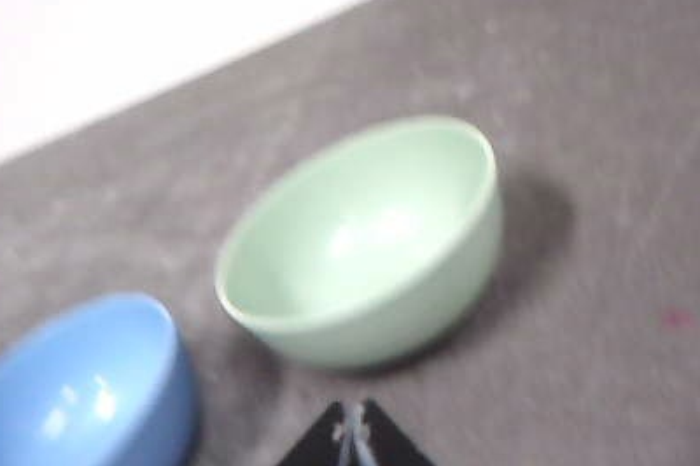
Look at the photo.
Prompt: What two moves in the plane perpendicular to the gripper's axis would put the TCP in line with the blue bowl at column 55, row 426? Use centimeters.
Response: left 15.1 centimeters, down 14.8 centimeters

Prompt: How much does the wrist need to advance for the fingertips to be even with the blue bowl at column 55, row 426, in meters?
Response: approximately 0.231 meters

